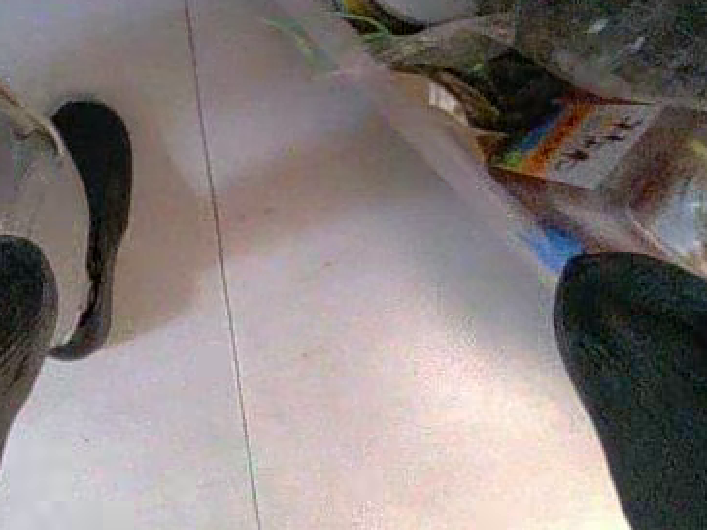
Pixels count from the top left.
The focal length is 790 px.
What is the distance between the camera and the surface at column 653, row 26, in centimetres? 41.1cm
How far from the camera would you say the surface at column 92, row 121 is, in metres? 0.579m
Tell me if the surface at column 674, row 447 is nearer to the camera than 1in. No
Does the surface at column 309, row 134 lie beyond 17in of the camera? Yes
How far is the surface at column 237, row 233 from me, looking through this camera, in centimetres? 63.8cm
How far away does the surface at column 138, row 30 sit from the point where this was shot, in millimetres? 595mm
